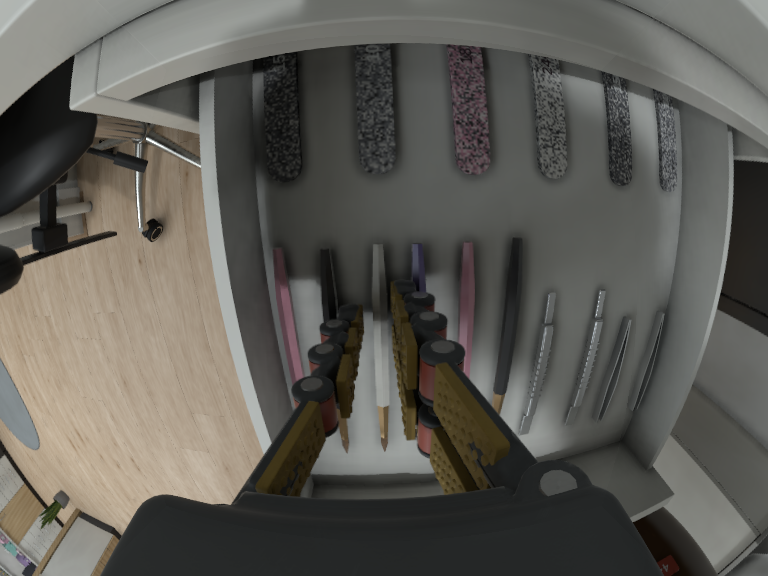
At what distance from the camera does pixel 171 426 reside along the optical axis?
3.513 feet

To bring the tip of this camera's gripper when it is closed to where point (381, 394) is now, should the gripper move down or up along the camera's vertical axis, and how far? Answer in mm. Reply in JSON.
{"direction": "down", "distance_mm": 48}

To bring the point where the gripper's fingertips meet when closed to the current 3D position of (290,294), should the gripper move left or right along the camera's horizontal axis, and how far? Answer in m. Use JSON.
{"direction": "left", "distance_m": 0.053}

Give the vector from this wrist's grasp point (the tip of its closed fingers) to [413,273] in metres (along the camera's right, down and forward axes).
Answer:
(0.020, -0.031, 0.016)

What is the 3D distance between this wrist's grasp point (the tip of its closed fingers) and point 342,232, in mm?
61

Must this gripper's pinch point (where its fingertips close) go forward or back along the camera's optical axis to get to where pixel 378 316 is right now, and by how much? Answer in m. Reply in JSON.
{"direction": "forward", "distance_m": 0.022}

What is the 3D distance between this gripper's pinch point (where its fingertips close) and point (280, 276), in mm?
66

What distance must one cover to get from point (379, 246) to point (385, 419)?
0.122 metres

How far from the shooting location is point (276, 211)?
0.583 feet

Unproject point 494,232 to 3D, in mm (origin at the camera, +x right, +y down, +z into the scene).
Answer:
(66, -33, 184)

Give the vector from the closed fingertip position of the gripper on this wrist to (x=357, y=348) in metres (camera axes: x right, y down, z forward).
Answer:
(-0.009, 0.005, -0.022)

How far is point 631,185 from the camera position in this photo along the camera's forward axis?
17.3 cm

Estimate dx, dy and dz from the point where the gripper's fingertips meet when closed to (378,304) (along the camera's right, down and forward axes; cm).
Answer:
(0.0, -1.4, 1.9)

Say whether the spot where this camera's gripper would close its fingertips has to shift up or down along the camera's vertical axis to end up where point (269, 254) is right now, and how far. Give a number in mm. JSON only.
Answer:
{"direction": "up", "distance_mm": 43}

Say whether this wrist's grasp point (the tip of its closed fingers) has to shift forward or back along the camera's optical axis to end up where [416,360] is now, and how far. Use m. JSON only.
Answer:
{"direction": "back", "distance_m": 0.061}

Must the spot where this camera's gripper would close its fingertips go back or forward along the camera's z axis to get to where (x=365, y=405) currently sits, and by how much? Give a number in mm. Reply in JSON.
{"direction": "forward", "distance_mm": 53}

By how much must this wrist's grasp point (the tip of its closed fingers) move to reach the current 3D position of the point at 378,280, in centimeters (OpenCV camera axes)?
(0.0, -2.7, 1.5)

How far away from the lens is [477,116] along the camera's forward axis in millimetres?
159
